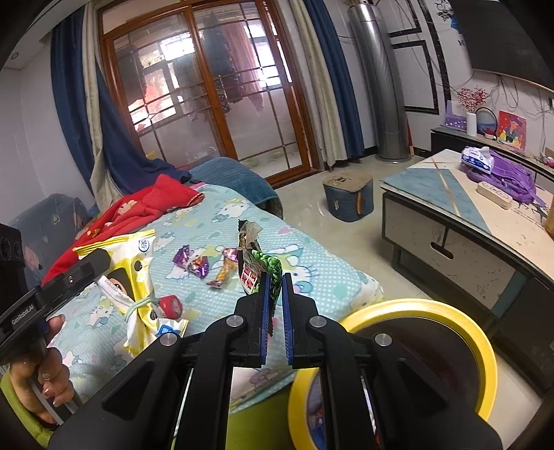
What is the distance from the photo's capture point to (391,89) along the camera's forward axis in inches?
61.22

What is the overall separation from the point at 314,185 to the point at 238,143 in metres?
0.84

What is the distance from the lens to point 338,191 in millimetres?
1246

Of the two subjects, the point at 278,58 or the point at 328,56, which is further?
the point at 278,58

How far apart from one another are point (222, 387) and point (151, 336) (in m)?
0.12

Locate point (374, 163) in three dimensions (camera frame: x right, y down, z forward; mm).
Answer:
(1073, -688, 2044)

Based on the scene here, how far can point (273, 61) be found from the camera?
165.9 cm

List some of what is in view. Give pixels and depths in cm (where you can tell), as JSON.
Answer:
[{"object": "yellow-rimmed bin", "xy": [449, 311]}, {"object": "crinkled green snack wrapper", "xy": [258, 262], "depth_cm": 13.4}]

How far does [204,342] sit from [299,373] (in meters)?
0.21

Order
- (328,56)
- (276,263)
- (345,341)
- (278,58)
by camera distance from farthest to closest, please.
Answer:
(278,58)
(328,56)
(276,263)
(345,341)

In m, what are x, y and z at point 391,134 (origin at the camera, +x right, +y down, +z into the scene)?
(1.212, -0.976, 1.834)

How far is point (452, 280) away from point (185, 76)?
2.30 metres

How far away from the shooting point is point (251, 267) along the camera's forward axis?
0.471ft

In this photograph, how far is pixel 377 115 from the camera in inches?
72.64

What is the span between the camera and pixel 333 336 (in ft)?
0.23

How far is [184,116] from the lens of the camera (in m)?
1.60

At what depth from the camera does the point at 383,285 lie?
86.5cm

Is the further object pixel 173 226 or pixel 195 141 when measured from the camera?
pixel 195 141
